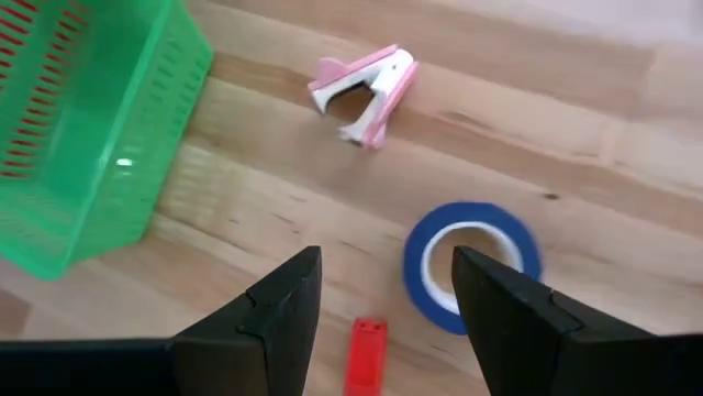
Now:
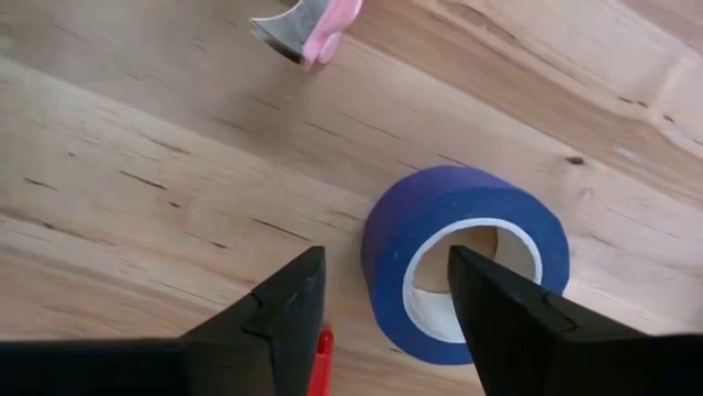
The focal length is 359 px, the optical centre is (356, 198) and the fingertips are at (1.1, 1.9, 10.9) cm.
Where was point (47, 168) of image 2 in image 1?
[239, 212]
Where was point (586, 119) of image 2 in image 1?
[550, 168]
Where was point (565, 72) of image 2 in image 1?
[527, 141]
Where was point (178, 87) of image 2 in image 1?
[304, 168]
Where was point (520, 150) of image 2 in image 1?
[505, 191]
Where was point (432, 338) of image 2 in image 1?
[447, 308]
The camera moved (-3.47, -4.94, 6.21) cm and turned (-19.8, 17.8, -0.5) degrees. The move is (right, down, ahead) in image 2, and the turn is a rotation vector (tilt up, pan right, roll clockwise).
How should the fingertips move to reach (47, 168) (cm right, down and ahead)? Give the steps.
Match in image 1: (239, 212)
Lens distortion: small
Without the rotation = (239, 212) rotated by (19.8, -17.8, 0.5) degrees = (85, 72)
Parallax in y = 72 - 168 = -96 px
Pixels from centre = 72 - 198 = -126 px
Depth = (focal length * move down - pixels from centre * move ahead) / parallax = (359 * (-4.94) - (-126) * 6.21) / (-96) = (-1773.46 - (-782.46)) / (-96) = -991 / (-96) = 10.3 cm
Right of the camera = (x - centre x) * depth / focal length = (47 - 356) * 10.3 / 359 = -8.9 cm
Down from the camera = (y - centre y) * depth / focal length = (168 - 198) * 10.3 / 359 = -0.9 cm
Offset = (right, down, depth) - fingertips = (-8.9, -0.9, 10.3) - (1.1, 1.9, 10.9) = (-10.0, -2.8, -0.6) cm
Between the fingers? no
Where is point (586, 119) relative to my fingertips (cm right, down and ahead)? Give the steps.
Match in image 1: (550, 168)
Lens distortion: small
Without the rotation = (550, 168) rotated by (19.8, -17.8, 0.5) degrees = (433, 45)
Parallax in x = 433 - 586 = -153 px
Pixels from centre = 433 - 356 = 77 px
Depth = (focal length * move right - pixels from centre * move ahead) / parallax = (359 * (-3.47) - 77 * 6.21) / (-153) = (-1245.73 - 478.17) / (-153) = -1723.9 / (-153) = 11.3 cm
Right of the camera = (x - centre x) * depth / focal length = (586 - 356) * 11.3 / 359 = 7.2 cm
Down from the camera = (y - centre y) * depth / focal length = (119 - 198) * 11.3 / 359 = -2.5 cm
Offset = (right, down, depth) - fingertips = (7.2, -2.5, 11.3) - (1.1, 1.9, 10.9) = (6.1, -4.4, 0.4) cm
Between the fingers? no
